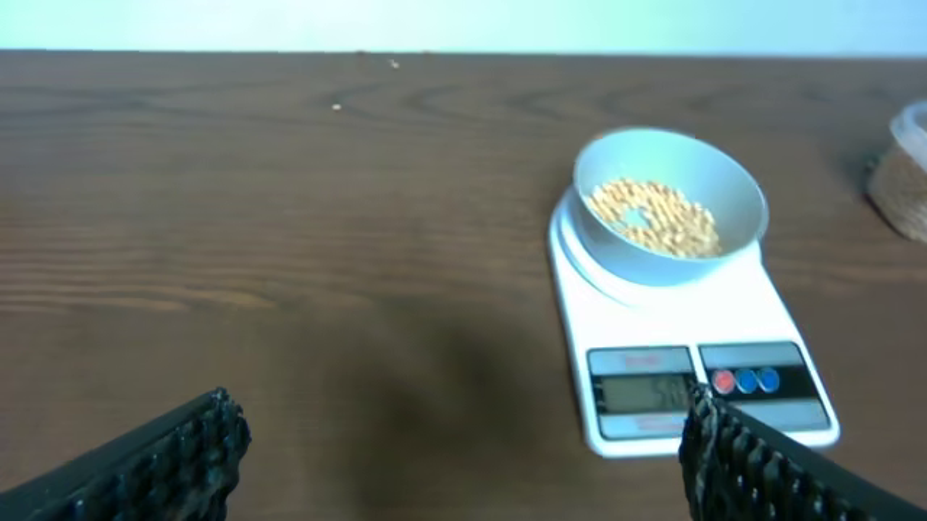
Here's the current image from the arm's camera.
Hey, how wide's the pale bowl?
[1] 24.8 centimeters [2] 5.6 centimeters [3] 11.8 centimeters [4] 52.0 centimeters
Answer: [3]
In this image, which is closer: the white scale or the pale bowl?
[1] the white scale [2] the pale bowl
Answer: [1]
